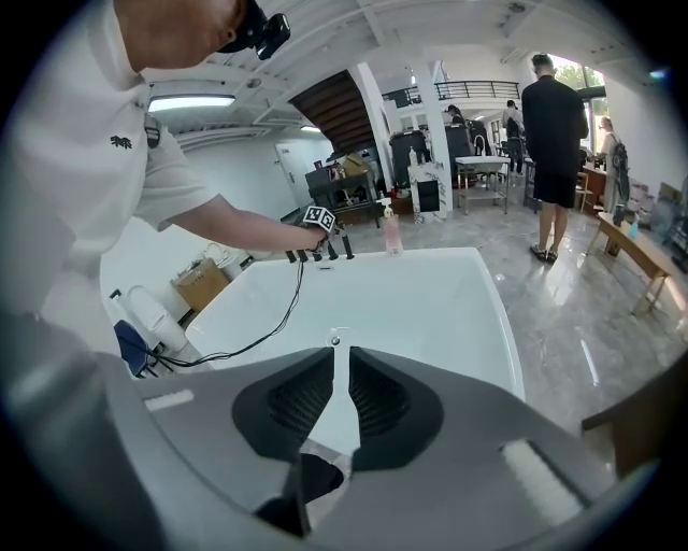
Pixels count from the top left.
Question: Checking: how far is the point at 481,370 from my camera right now? Tell me briefly.
Answer: About 0.27 metres.

Question: What's the distance between the point at 263,253 and the point at 481,370? Tell me briefly.
Answer: Somewhere around 3.31 metres.

Question: Say which is more distant from the camera: the point at 263,253 or the point at 399,143. Answer in a sentence.
Answer: That would be the point at 263,253.

